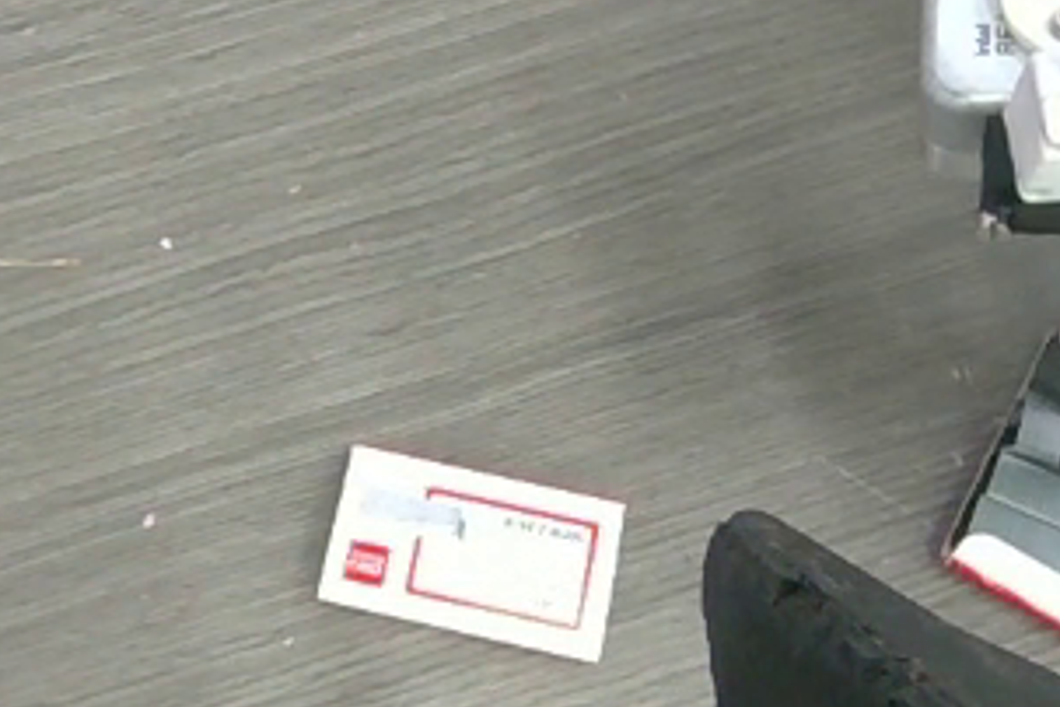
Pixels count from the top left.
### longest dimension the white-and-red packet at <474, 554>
2.6 in.

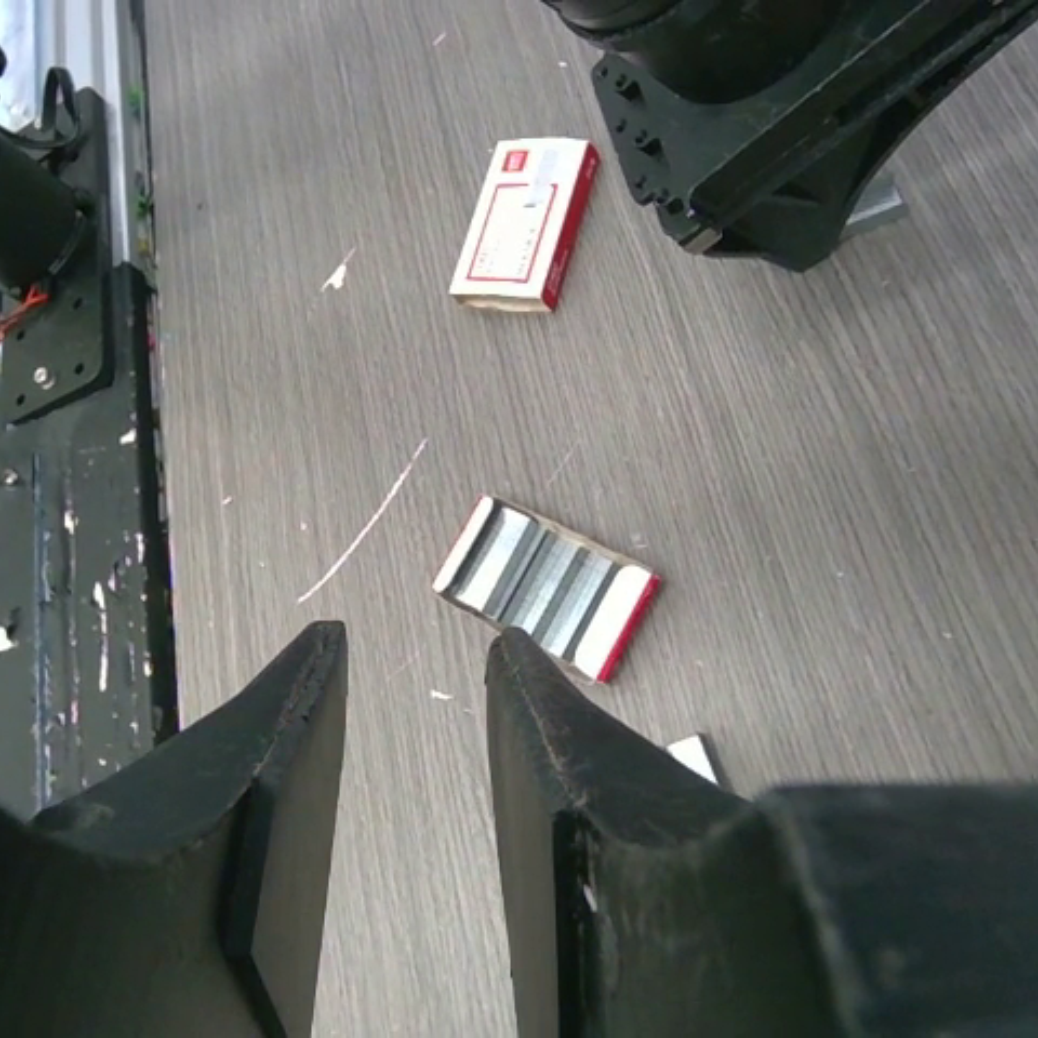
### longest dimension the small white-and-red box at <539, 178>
2.8 in.

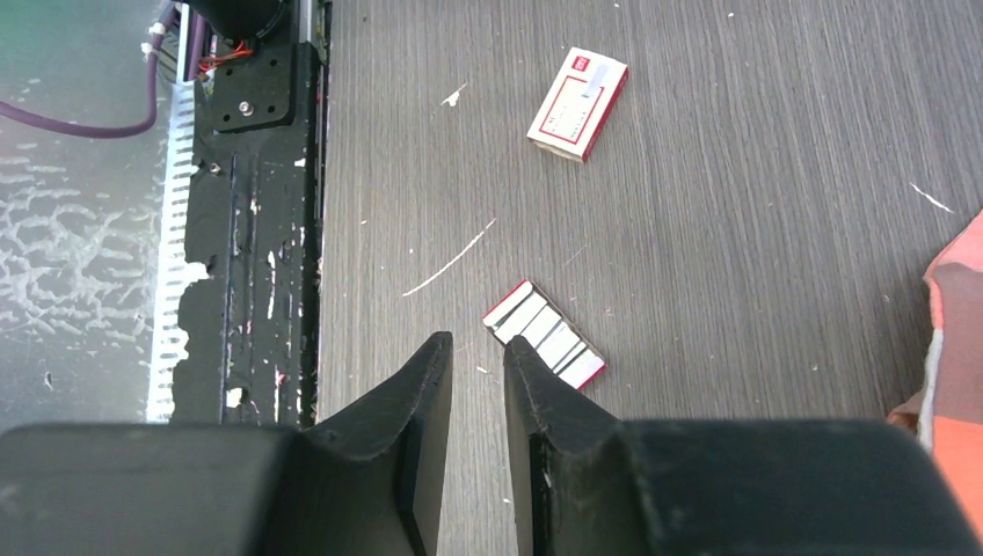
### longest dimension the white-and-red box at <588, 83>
2.8 in.

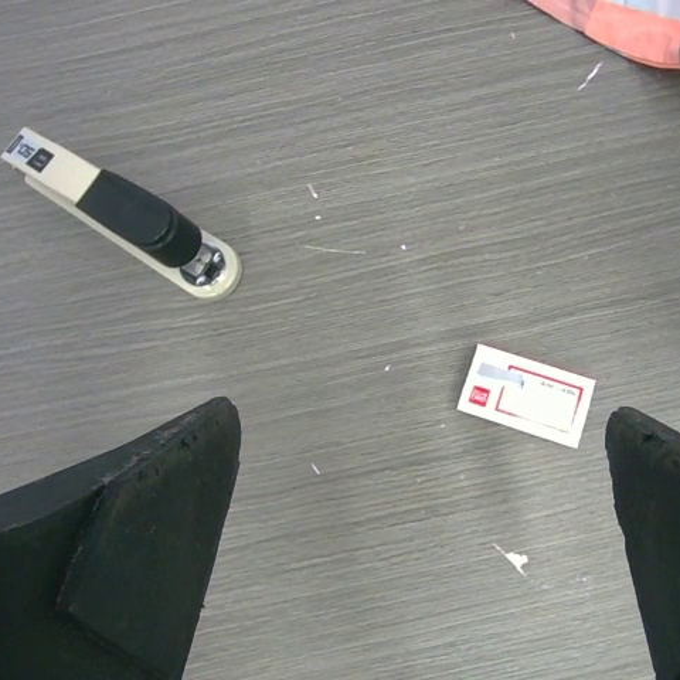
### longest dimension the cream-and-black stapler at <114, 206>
6.0 in.

